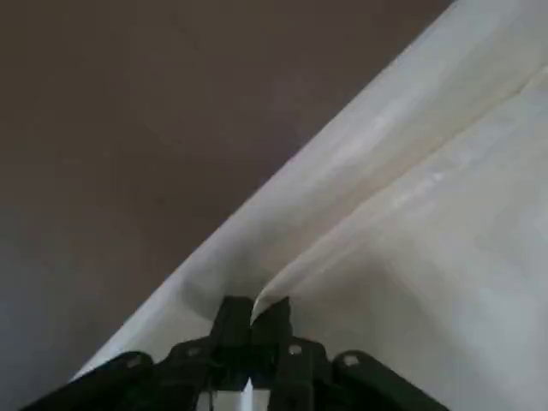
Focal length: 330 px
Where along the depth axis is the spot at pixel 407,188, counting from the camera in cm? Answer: 15
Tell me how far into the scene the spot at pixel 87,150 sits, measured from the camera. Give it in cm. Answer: 19
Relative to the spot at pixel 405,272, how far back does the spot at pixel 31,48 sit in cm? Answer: 3
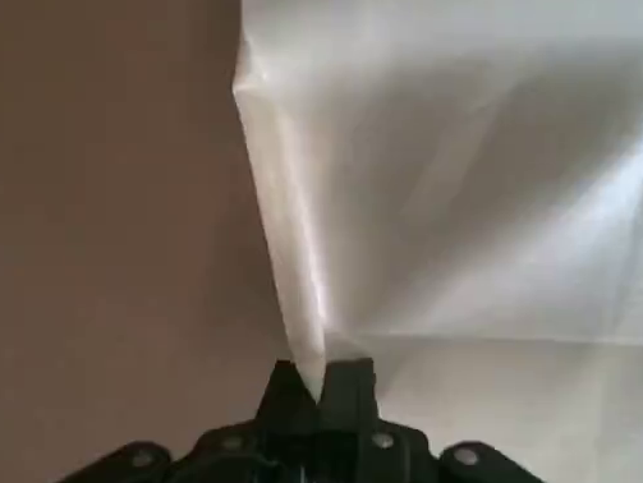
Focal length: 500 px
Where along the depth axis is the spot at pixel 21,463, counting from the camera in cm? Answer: 27
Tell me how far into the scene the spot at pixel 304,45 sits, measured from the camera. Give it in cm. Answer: 14
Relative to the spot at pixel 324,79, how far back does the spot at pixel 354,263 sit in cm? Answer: 2
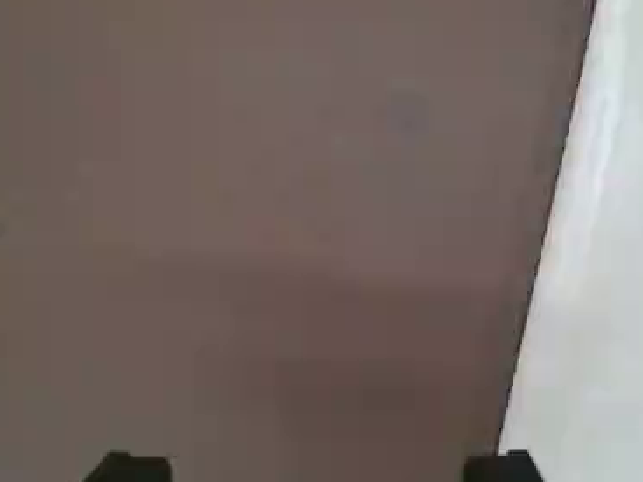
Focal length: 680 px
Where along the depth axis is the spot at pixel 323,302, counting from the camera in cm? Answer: 58
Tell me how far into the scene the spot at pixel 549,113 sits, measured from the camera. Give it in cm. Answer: 55
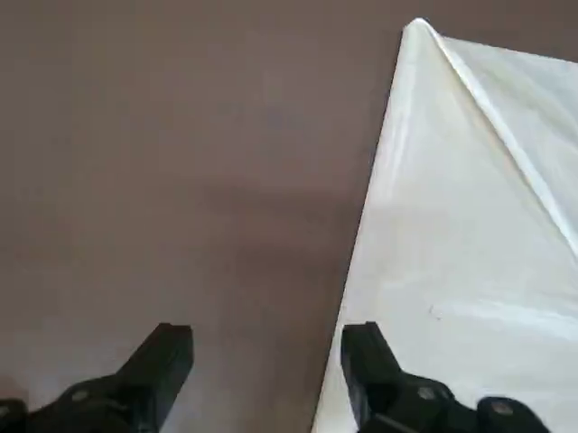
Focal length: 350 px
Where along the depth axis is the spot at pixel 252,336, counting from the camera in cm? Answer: 57
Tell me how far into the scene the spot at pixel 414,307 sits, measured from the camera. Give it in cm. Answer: 55
